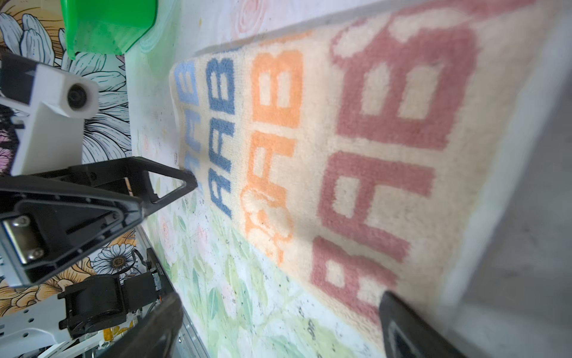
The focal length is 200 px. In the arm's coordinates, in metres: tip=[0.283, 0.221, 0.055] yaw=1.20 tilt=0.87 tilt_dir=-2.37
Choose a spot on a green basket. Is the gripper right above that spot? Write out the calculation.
Green basket: at (106, 25)
Where the gripper would land: (322, 274)
Gap right in the picture ≈ -0.324 m
Gap up in the picture ≈ 0.235 m
Picture right, in the arm's axes = (cos(yaw), sin(yaw)) = (cos(1.20), sin(1.20)) = (0.362, 0.932)
Picture up, in the arm's axes = (-sin(yaw), cos(yaw)) = (-0.932, 0.362)
Move = gap right × picture right + gap up × picture up = -0.324 × (0.362, 0.932) + 0.235 × (-0.932, 0.362) = (-0.336, -0.217) m
New position = tip + move = (0.283, 0.221) + (-0.336, -0.217) = (-0.053, 0.004) m
Distance to move = √((-0.336)² + (-0.217)²) = 0.400 m
Lined up (within 0.02 m)? 0.400 ≥ 0.02, so no
